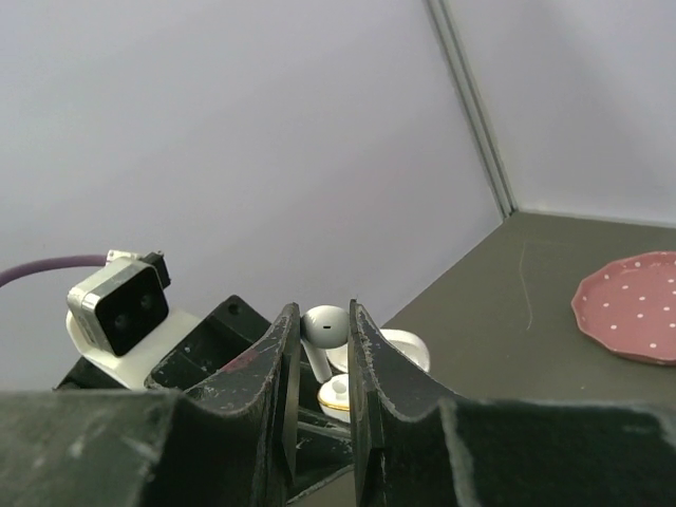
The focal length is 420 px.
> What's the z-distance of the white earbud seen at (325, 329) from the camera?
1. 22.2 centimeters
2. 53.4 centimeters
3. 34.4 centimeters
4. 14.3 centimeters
4
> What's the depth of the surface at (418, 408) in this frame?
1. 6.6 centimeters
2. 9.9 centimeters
1
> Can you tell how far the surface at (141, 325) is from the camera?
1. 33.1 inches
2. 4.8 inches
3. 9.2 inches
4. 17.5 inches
3
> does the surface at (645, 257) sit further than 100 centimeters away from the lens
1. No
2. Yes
1
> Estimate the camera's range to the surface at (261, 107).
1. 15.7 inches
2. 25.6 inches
2
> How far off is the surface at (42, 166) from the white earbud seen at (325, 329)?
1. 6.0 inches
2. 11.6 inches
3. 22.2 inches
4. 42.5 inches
3
